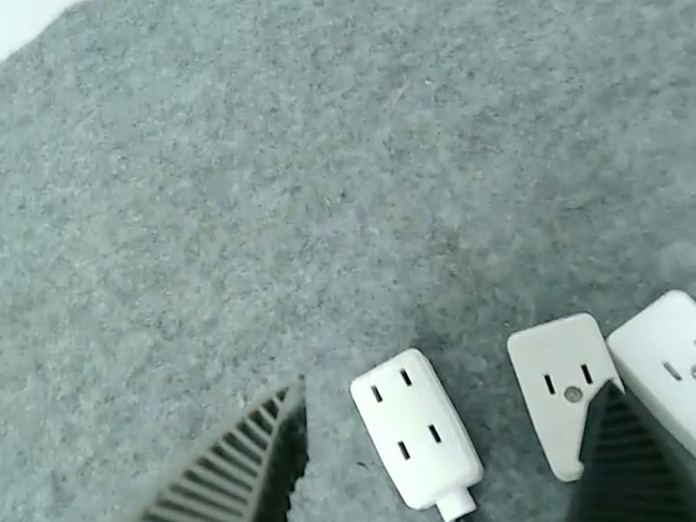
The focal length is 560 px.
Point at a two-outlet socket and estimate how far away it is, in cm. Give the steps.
Location: (416, 428)
Opposite edges: (381, 364), (461, 516)
Span in the image = sqrt((461 - 381)^2 + (516 - 364)^2) = 172 px
True span ≈ 5.4 cm
Depth = focal length * true span / span in the image = 560 * 5.4 / 172 = 17.6 cm
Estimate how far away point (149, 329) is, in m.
0.24
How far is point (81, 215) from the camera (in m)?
0.27
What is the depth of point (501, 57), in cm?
23.8
